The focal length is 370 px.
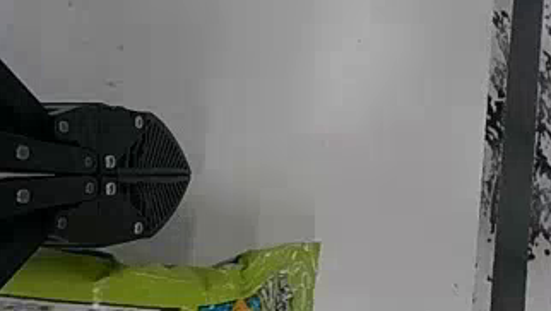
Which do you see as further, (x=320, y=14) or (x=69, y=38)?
(x=320, y=14)

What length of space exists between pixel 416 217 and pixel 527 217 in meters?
1.97

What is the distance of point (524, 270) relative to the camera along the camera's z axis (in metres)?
1.83

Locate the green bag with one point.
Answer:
[144,284]

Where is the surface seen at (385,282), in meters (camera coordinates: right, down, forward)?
(0.100, 0.115, 0.325)

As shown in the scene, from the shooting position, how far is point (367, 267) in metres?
0.32

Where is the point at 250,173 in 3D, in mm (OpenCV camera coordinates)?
(-17, 13, 270)

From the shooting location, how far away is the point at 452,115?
0.39m

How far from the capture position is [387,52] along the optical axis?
0.35 m

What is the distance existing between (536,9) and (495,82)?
0.68 metres

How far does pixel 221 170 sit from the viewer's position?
25.9 cm

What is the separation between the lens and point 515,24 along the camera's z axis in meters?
1.94

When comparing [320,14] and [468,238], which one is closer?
[320,14]

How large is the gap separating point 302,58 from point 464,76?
0.22 m

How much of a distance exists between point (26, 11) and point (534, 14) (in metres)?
2.56

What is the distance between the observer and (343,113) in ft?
1.04

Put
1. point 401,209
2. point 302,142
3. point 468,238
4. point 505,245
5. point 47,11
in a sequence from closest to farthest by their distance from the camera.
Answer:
1. point 47,11
2. point 302,142
3. point 401,209
4. point 468,238
5. point 505,245

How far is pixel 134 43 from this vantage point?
23.8 cm
